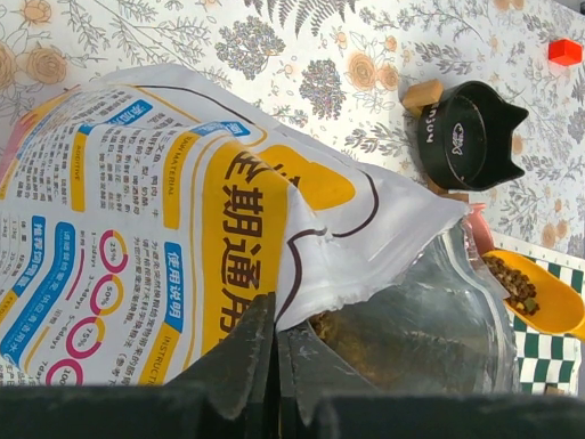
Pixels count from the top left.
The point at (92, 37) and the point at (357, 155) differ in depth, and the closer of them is the point at (92, 37).
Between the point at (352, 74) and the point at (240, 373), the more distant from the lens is the point at (352, 74).
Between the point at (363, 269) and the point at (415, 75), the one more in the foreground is the point at (363, 269).
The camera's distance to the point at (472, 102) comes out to 60.0 cm.
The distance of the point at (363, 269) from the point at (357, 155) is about 39.5 cm.
